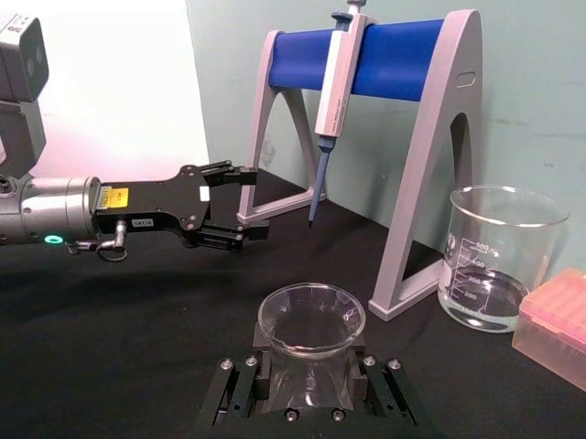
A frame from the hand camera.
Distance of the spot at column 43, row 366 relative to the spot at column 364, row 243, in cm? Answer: 38.2 centimeters
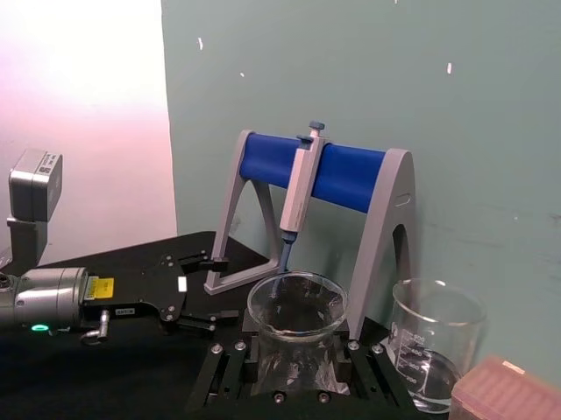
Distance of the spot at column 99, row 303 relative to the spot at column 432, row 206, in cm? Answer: 38.4 centimeters
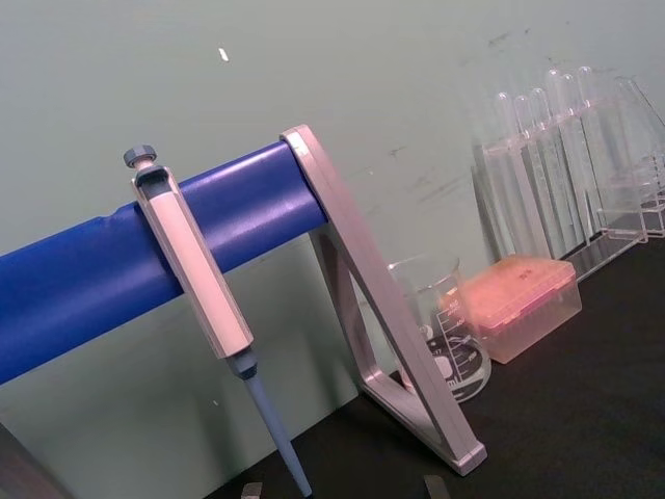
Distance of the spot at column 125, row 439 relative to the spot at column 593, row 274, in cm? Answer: 54.2 centimeters
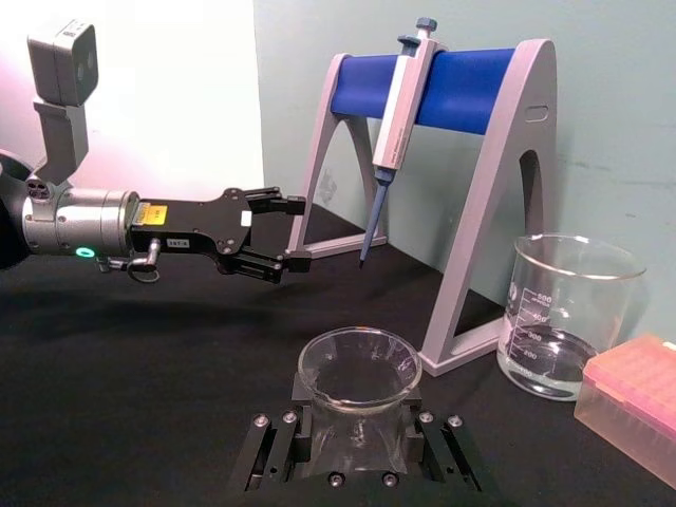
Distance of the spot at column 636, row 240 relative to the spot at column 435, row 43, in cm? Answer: 24.4 centimeters
